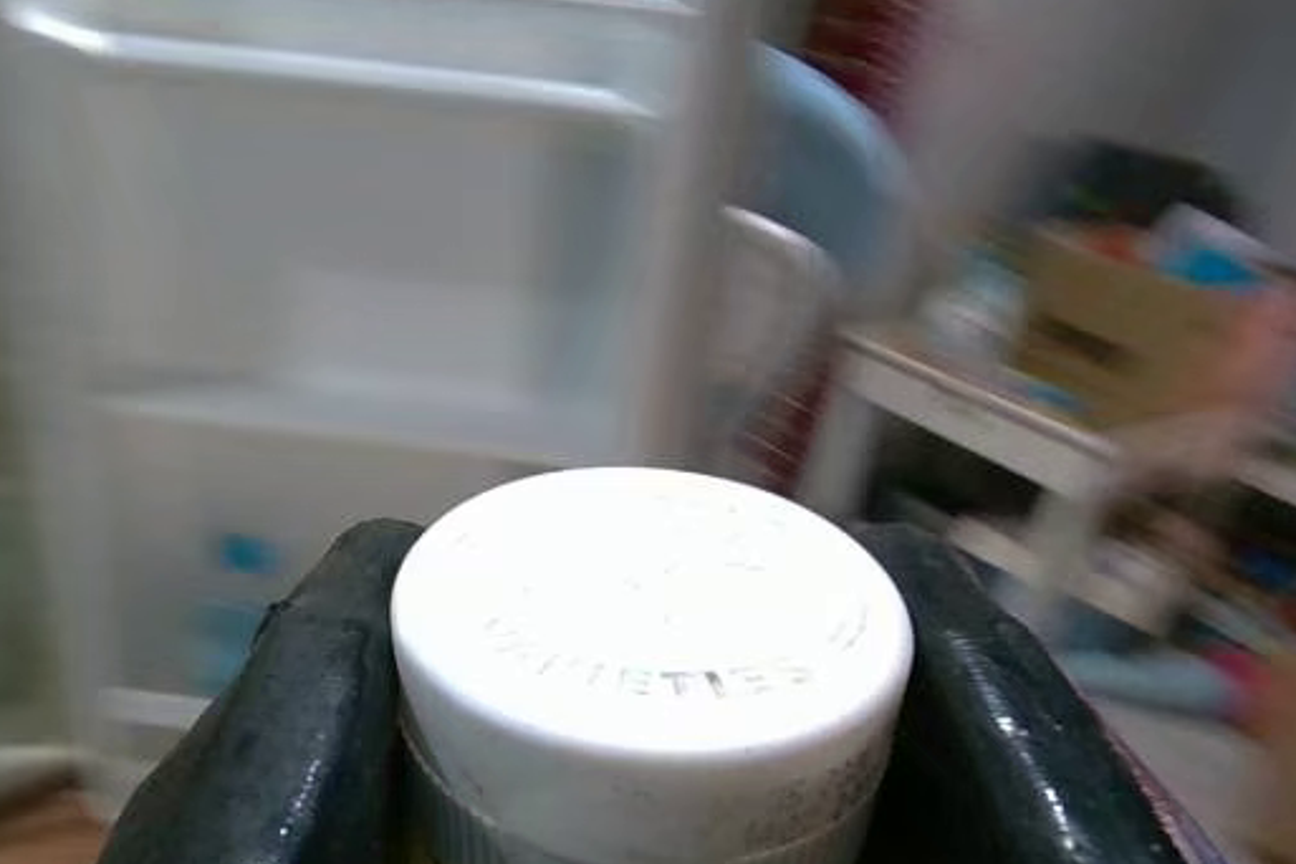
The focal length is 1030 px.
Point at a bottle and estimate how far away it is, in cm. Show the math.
Pixel: (653, 660)
Edges: (416, 803), (866, 806)
Size in pixels = √((866 − 416)² + (806 − 803)²) = 450 px
True size ≈ 3.0 cm
Depth = focal length × true size ÷ size in pixels = 1030 × 3.0 ÷ 450 = 6.9 cm
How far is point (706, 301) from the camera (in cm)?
58.5
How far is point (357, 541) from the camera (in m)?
0.086
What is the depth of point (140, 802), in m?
0.066
